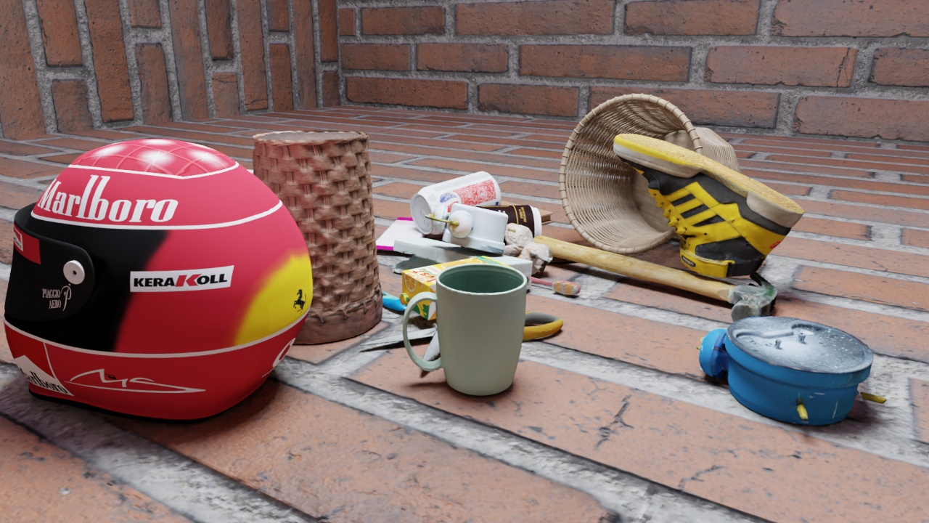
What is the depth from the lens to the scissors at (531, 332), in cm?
74.0
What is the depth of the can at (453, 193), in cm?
107.6
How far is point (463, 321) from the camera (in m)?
0.566
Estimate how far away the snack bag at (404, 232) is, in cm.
108.3
